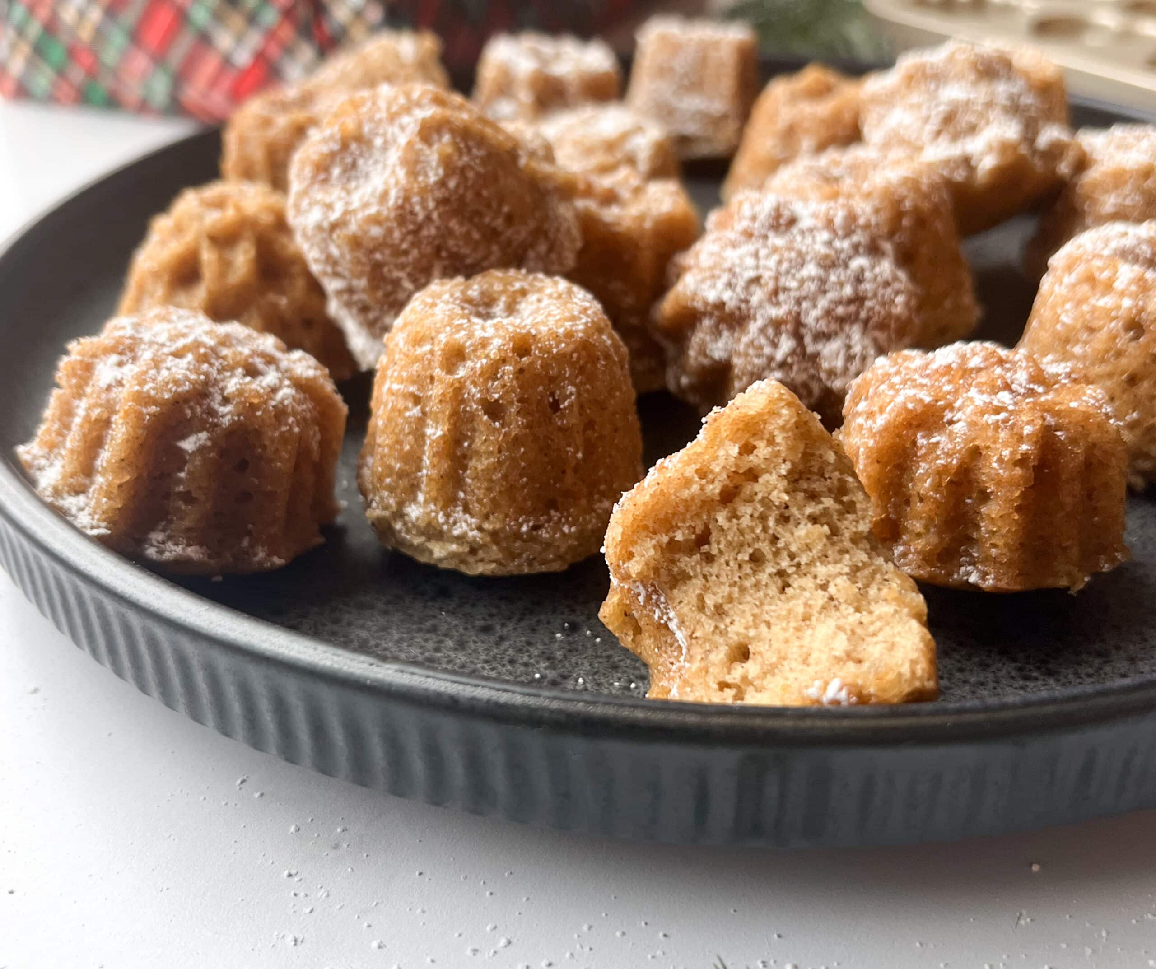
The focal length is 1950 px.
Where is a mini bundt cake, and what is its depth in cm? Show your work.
Location: (763, 570)
Opposite edges: (657, 464), (892, 702)
Size in pixels = sqrt((892 - 657)^2 + (702 - 464)^2) = 334 px
Actual size ≈ 3.7 cm
Distance from the camera = focal length * actual size / size in pixels = 1950 * 3.7 / 334 = 21.6 cm
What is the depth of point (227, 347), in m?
0.245
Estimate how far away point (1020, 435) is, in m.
0.230
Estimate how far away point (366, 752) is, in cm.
20.4
